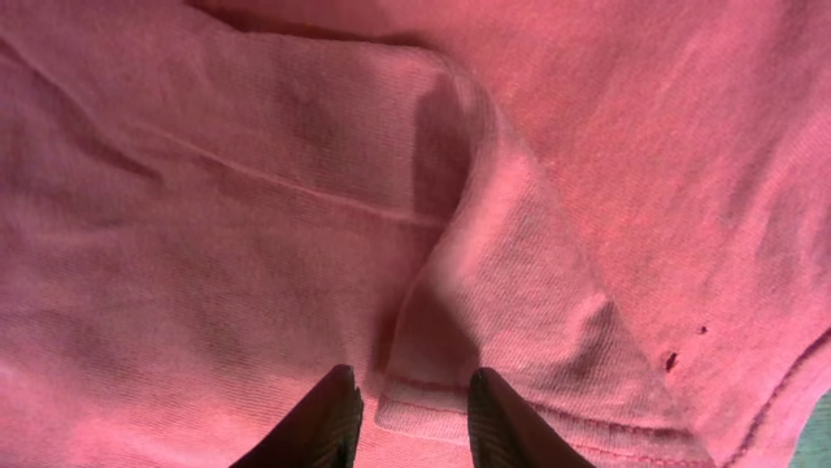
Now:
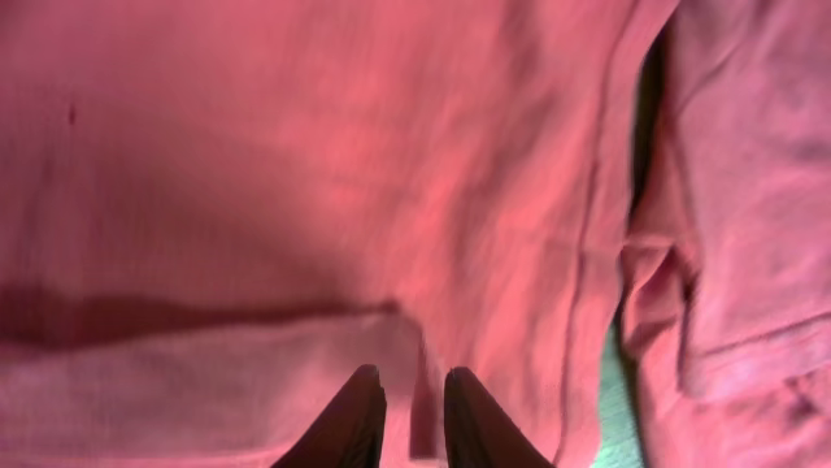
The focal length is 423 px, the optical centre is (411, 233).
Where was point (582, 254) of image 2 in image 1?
out of view
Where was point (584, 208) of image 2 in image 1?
out of view
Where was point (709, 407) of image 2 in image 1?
out of view
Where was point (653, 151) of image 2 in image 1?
out of view
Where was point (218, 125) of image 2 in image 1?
out of view
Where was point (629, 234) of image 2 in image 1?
out of view
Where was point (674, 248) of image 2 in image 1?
out of view
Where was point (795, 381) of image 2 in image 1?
out of view
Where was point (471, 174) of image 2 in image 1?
out of view
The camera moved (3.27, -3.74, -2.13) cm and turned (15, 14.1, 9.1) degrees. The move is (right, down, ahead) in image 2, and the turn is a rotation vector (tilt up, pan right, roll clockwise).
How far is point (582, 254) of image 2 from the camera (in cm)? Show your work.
Match in image 1: out of view, so can't triangulate
Depth by eye ≈ 14.1 cm
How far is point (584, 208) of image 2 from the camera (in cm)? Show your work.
Match in image 1: out of view, so can't triangulate
Depth by eye ≈ 14.1 cm
